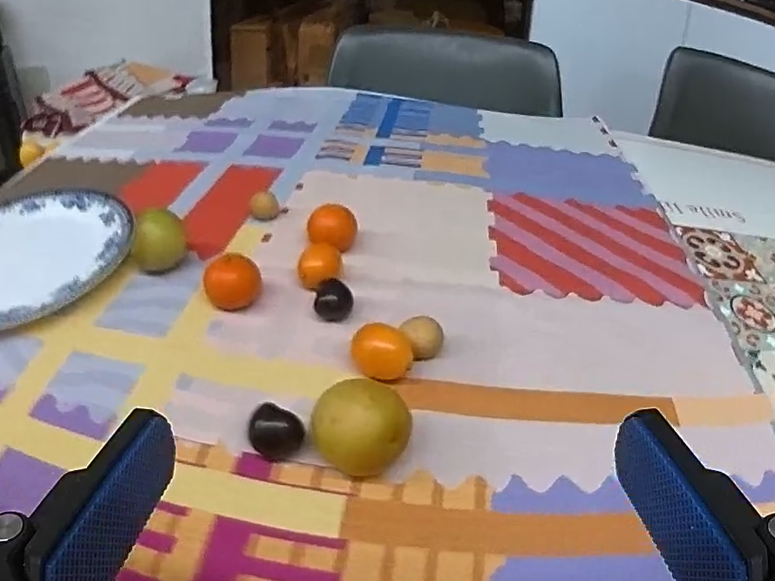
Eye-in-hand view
To bring the white plate at (30,256) to the horizontal middle of the image, push it to the right.
To reach the large yellow-green fruit at (360,421), the white plate at (30,256) would have to move horizontally in the image, toward the right.
toward the white plate at (30,256), the camera-relative depth direction for the large yellow-green fruit at (360,421): farther
